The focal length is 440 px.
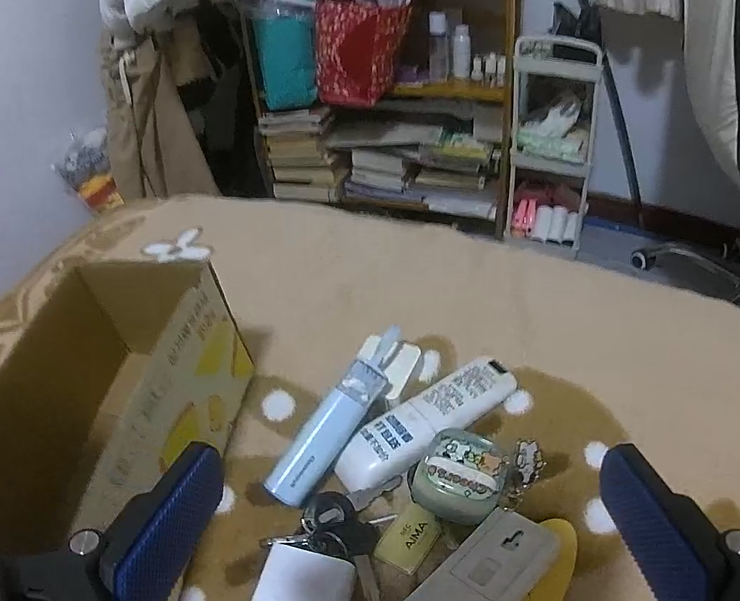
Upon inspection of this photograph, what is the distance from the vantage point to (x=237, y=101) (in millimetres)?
1218

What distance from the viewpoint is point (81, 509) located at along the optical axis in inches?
5.92

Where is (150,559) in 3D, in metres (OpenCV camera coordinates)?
(-0.043, 0.048, 0.067)

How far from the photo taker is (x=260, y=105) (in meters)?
1.119

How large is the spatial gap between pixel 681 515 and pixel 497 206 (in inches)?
43.01

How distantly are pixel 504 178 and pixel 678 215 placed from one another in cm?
60.4

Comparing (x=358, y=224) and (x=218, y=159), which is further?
(x=218, y=159)

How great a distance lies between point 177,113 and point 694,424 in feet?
4.257

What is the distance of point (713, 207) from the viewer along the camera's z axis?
1.026m

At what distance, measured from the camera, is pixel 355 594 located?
8.65 inches

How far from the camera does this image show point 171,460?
0.746 feet

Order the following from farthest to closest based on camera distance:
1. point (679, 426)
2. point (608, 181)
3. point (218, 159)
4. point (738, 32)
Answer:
point (218, 159) → point (608, 181) → point (738, 32) → point (679, 426)

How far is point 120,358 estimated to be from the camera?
363 mm

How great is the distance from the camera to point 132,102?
39.82 inches

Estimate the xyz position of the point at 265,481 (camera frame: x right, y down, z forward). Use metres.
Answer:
(-0.069, 0.115, 0.263)

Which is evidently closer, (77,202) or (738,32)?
(738,32)

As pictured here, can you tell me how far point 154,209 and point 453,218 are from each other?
787mm
